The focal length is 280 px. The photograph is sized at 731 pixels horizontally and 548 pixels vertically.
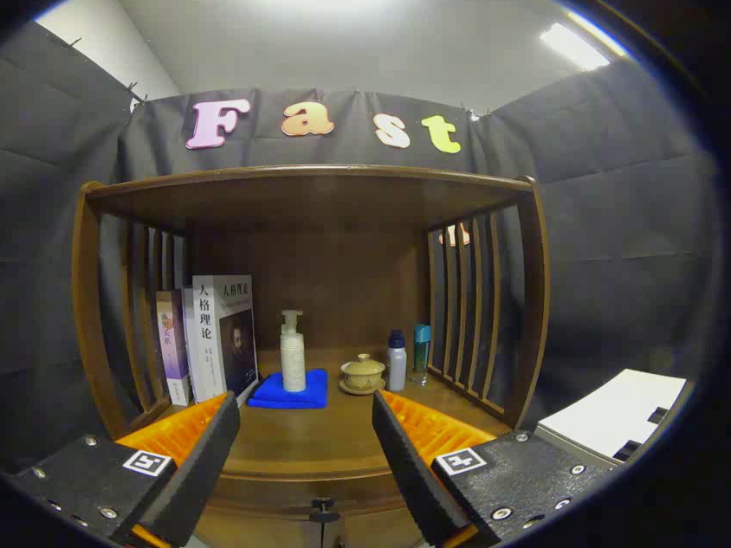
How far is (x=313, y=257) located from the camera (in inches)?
22.72

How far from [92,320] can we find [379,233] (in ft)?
1.792

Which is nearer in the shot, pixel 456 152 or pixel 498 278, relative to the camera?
pixel 498 278

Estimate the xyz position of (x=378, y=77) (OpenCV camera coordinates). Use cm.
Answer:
(21.9, -179.5, 175.6)

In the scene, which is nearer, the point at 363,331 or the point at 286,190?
the point at 286,190

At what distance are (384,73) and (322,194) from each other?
2318mm

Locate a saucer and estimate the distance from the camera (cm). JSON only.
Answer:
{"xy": [362, 392], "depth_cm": 46.7}

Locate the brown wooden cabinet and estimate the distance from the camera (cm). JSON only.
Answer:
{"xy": [527, 298], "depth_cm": 31.5}

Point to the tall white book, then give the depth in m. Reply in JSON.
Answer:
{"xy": [223, 333], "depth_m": 0.367}

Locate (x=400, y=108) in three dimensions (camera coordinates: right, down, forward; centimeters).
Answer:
(23.4, -96.5, 122.6)

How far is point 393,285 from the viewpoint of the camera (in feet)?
2.010

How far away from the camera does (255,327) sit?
544 millimetres

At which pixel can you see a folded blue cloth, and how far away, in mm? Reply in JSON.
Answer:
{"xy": [289, 391], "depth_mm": 445}

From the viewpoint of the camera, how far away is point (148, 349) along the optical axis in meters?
0.319

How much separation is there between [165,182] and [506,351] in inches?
51.52

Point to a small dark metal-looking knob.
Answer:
(322, 504)

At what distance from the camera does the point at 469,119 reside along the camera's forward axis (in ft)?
4.430

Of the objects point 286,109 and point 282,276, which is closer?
point 282,276

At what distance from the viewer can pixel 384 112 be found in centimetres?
119.1

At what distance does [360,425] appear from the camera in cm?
37.0

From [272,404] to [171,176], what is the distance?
0.417m

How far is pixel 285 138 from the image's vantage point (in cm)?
103.4
